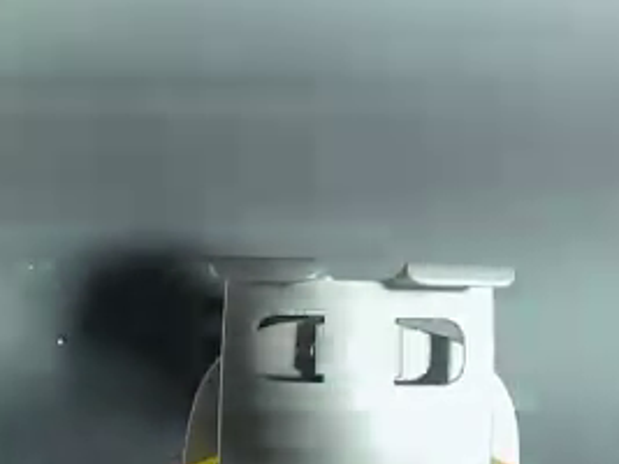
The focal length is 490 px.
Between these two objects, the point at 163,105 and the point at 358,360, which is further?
the point at 163,105

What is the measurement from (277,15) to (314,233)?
0.09 m

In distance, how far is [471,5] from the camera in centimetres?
18.9

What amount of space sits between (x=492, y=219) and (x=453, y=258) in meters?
0.02

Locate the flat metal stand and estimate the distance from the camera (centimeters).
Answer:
(353, 416), 8.8 centimeters

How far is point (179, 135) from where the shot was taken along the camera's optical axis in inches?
7.36

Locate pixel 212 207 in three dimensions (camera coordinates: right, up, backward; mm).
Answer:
(-37, 10, -186)

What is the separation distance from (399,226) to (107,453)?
154 mm

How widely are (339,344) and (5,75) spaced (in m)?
0.20

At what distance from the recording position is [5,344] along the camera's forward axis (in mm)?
183

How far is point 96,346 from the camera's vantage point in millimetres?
183

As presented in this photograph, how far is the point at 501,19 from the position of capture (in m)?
0.19

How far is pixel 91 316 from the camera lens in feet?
0.60

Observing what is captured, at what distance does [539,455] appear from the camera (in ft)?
0.59

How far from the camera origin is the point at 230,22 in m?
0.19

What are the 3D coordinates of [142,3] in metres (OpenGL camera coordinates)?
(-0.074, 0.101, -0.190)

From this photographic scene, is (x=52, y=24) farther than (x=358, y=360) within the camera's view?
Yes
